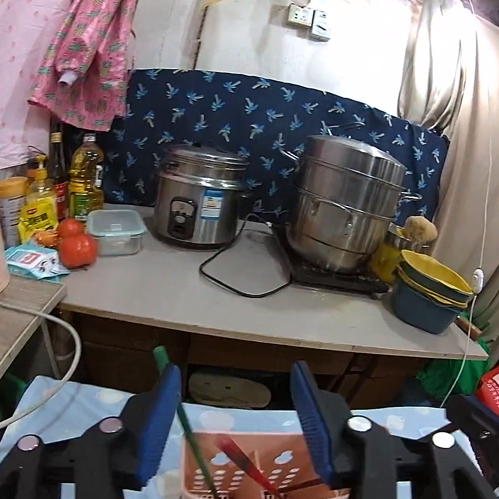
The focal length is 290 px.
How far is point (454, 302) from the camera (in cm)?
55.5
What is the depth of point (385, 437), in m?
0.066
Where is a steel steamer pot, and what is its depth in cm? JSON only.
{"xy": [348, 183], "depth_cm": 58.9}
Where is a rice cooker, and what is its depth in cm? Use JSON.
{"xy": [200, 204], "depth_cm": 69.7}
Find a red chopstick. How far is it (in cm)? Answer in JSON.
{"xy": [227, 445], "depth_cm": 21.3}
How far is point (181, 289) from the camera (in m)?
0.595
